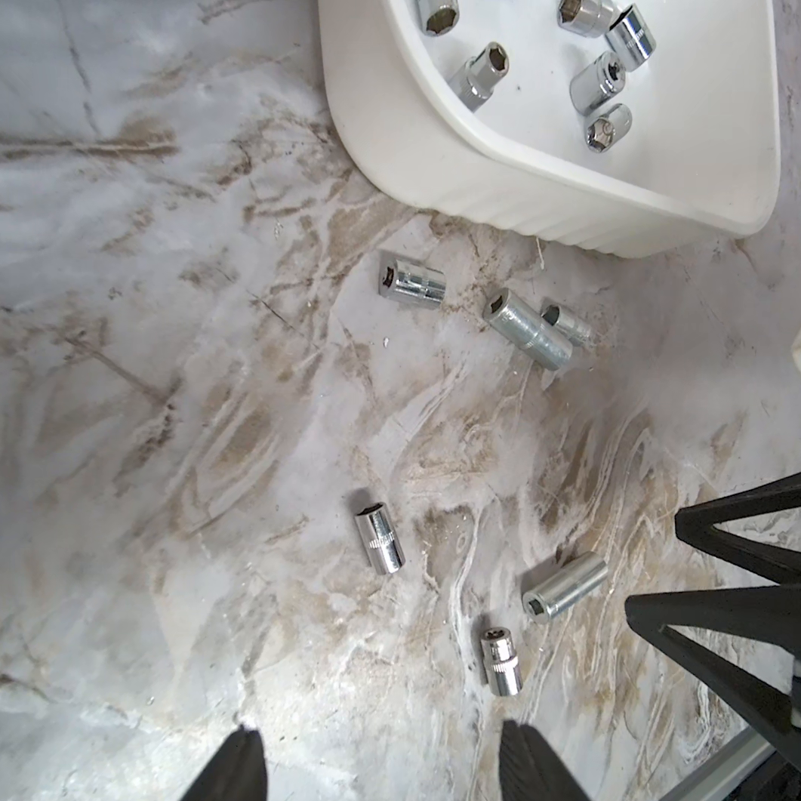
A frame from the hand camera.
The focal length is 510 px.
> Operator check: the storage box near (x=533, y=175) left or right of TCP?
Right
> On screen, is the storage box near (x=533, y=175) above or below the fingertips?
Above
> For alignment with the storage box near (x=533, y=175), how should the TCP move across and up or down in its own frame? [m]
0.051 m right / 0.092 m up
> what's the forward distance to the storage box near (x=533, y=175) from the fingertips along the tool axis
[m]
Roughly 0.136 m
